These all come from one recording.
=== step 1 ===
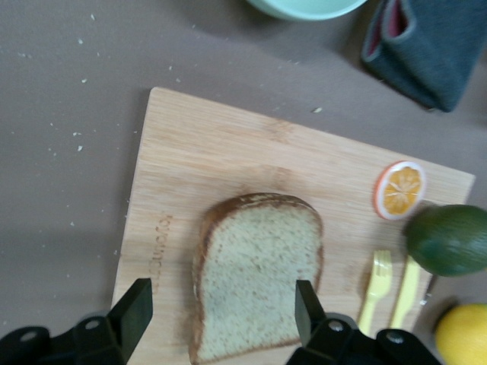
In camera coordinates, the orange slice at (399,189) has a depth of 27.3 cm.
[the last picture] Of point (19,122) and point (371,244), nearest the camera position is point (19,122).
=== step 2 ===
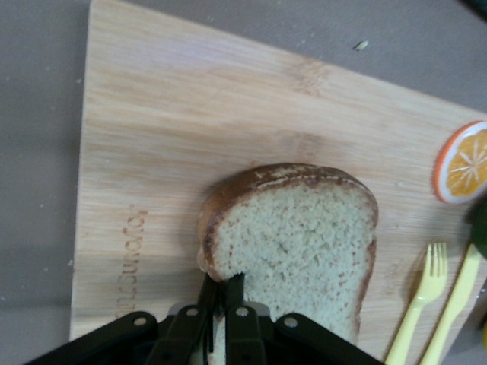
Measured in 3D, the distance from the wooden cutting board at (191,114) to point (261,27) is 5.7 cm.
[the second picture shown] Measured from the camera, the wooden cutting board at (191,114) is 13.6 cm away.
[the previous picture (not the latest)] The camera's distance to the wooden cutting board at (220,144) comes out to 21.8 cm.
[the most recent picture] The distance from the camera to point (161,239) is 15.3 cm.
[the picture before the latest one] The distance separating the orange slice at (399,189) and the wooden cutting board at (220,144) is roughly 17.5 cm.
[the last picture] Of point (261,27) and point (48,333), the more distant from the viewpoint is point (48,333).
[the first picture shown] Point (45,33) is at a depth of 18.1 cm.
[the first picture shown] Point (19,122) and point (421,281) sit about 39.6 cm from each other.
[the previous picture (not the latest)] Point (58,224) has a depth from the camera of 21.1 cm.
